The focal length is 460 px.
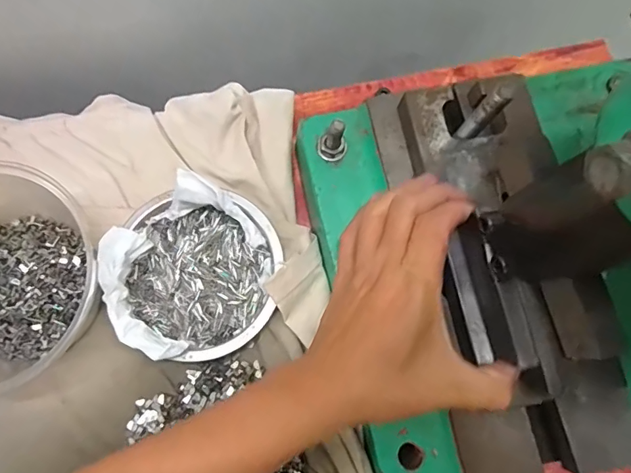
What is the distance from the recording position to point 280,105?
0.36m

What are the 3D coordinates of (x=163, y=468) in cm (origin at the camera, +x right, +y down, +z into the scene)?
(-7.6, 11.7, 22.5)

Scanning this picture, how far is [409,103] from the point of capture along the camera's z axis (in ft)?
1.00

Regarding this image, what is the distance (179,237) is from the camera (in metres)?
0.34

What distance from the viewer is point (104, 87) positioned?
15.27 inches

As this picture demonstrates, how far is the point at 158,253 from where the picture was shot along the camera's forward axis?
332 millimetres

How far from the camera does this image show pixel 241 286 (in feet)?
1.10

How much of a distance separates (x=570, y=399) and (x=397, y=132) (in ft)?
0.64

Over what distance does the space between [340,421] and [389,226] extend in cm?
10.6

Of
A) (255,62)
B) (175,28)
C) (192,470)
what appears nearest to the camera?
(192,470)

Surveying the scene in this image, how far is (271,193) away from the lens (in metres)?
0.35

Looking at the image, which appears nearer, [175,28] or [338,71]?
[175,28]

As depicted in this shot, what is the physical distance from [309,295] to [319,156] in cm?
9.8

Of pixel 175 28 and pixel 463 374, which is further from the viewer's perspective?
pixel 175 28

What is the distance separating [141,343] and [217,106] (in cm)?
18.9

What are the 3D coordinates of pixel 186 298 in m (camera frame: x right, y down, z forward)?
(-0.094, 0.045, 0.326)

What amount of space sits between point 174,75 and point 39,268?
222mm

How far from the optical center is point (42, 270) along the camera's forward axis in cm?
31.0

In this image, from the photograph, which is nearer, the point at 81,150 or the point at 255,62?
the point at 81,150

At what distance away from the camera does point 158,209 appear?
335 millimetres

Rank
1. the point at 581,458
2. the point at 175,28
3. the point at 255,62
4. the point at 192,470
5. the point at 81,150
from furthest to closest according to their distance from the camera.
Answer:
1. the point at 255,62
2. the point at 175,28
3. the point at 81,150
4. the point at 581,458
5. the point at 192,470

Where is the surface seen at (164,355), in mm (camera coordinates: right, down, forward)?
(-97, 76, 288)

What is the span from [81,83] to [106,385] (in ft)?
0.82
